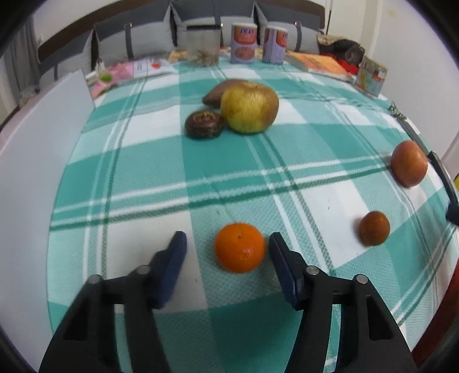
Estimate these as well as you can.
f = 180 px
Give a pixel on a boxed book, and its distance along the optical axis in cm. I can't tell, because I don't see any boxed book.
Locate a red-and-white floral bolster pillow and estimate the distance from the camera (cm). This photo doesn't show any red-and-white floral bolster pillow.
Point to a dark brown fruit. 204,125
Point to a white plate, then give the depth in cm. I can't spot any white plate.
